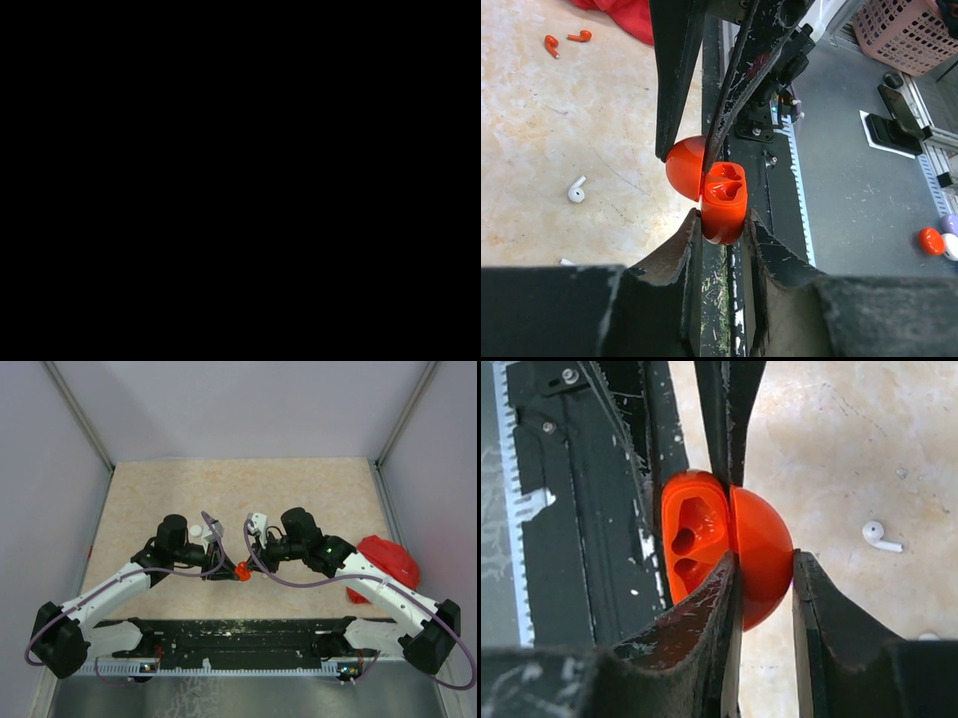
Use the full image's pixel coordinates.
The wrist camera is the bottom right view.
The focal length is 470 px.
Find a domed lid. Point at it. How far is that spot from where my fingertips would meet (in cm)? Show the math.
Where the fingertips would meet: at (772, 560), depth ~ 14.9 cm
Domed lid: at (764, 552), depth ~ 13.4 cm
Ahead = object depth - fingertip depth = 13.4 - 14.9 = -1.5 cm
Right of the fingertips ~ -0.2 cm
Down from the fingertips ~ -0.4 cm
Distance = sqrt(ahead**2 + right**2 + down**2) = sqrt((-1.5)**2 + (-0.2)**2 + (-0.4)**2) = 1.6 cm
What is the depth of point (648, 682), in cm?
4.2
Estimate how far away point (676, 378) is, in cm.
41.3
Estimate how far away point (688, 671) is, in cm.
6.1
